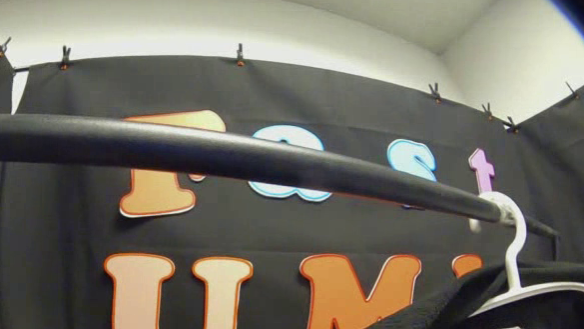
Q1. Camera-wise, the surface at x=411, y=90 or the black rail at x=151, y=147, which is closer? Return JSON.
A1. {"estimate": "black rail at x=151, y=147"}

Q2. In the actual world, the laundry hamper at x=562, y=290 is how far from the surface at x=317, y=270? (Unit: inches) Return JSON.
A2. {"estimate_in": null}

